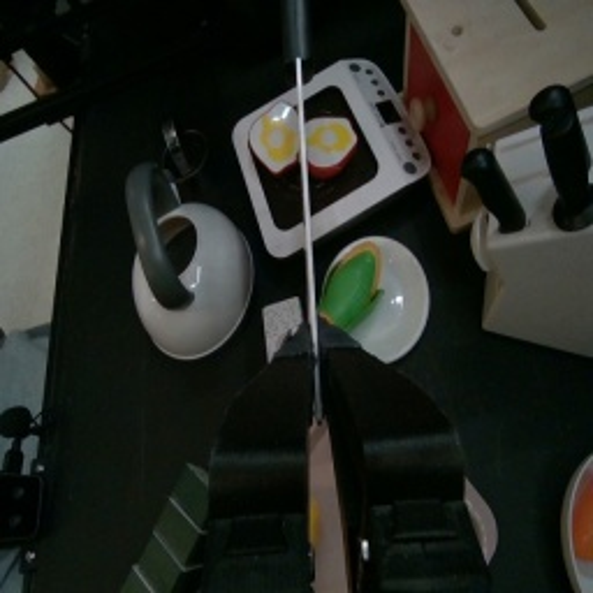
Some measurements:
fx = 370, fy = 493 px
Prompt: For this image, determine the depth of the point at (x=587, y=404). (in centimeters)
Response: Depth: 31.9 centimeters.

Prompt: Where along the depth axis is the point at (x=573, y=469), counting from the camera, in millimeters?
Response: The camera is 305 millimeters from the point at (x=573, y=469).

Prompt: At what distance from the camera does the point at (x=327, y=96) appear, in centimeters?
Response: It's about 48.3 centimeters away.

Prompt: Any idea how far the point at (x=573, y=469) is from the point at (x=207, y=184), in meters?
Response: Around 0.481 meters.

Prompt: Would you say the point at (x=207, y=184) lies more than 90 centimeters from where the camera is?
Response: no

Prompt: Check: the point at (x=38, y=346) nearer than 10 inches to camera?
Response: no

